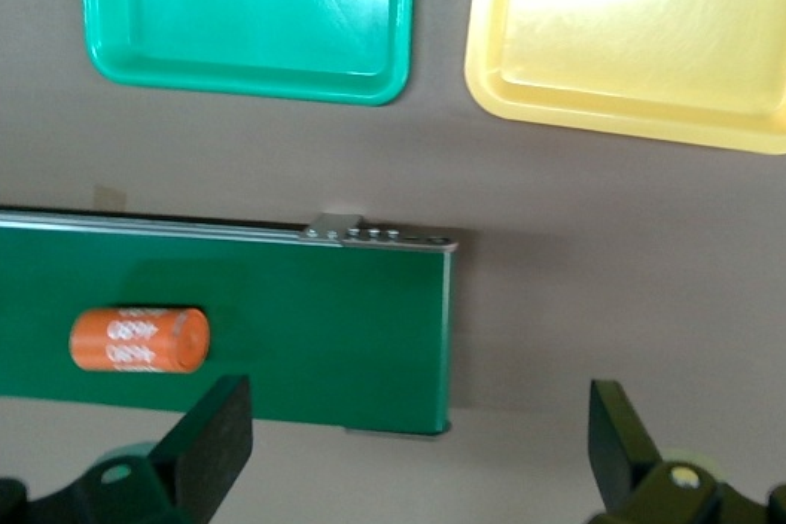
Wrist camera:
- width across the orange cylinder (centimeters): 4.5
